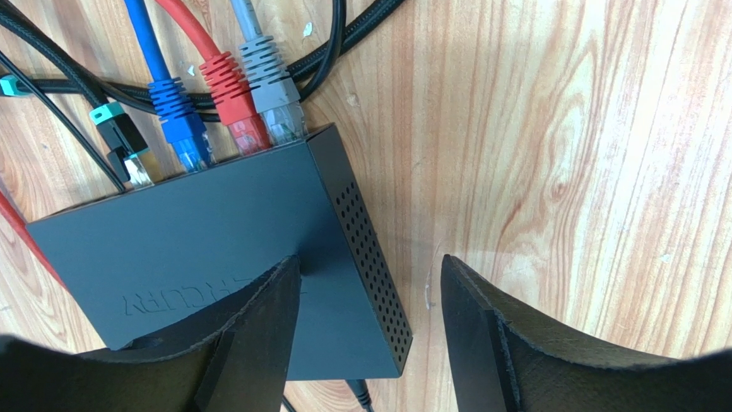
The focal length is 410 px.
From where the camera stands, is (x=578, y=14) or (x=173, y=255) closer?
(x=578, y=14)

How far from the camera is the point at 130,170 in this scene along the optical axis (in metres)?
0.161

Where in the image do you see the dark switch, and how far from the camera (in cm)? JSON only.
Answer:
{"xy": [181, 249], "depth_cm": 16.6}

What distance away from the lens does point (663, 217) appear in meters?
0.128

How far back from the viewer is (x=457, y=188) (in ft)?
0.481

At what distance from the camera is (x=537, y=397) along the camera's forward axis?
2.42 inches

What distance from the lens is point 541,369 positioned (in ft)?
0.199

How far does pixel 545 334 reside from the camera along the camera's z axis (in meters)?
0.079

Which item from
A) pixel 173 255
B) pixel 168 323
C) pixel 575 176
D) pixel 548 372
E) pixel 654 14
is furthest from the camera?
pixel 168 323

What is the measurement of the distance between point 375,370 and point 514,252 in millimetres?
71

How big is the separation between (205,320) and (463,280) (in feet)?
0.223

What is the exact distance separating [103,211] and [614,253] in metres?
0.198

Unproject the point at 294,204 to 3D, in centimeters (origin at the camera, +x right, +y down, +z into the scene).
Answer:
(-2.4, -0.1, 13.9)

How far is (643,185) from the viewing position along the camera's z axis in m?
0.126

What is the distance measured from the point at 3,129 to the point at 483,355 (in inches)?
9.95

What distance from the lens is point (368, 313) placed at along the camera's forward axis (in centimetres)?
14.9

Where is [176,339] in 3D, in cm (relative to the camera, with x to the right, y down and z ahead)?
(-3.4, 2.4, 7.3)

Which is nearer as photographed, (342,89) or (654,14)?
(654,14)
